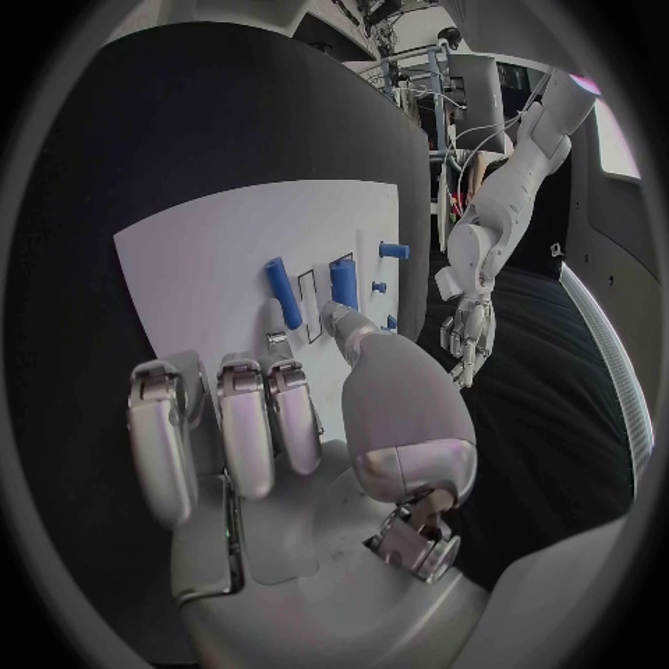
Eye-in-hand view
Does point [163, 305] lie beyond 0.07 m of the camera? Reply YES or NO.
YES

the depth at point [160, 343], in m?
The camera is 0.090 m from point [160, 343].

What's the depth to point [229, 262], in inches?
I'd say 4.7 in.

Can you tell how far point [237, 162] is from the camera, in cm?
Roughly 10.6 cm.

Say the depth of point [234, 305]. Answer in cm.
Close to 12.8 cm.

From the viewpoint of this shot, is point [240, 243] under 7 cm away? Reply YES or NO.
NO

